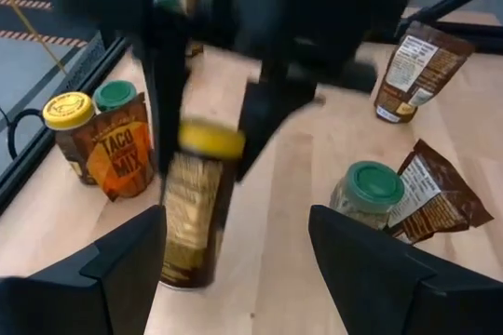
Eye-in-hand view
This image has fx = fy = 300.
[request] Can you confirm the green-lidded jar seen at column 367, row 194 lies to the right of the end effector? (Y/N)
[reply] Y
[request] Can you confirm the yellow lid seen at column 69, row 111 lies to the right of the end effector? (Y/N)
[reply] N
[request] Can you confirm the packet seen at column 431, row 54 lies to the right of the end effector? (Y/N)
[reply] Y
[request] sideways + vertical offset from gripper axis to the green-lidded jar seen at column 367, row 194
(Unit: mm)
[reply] right by 111mm; down by 41mm
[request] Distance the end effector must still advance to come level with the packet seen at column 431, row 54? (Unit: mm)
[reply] 306mm
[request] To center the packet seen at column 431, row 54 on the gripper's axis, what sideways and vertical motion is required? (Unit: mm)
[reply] right by 267mm; up by 65mm
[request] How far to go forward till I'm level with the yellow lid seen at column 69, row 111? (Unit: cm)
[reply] 20.2cm
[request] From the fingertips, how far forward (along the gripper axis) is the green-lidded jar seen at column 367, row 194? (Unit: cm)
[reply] 11.5cm
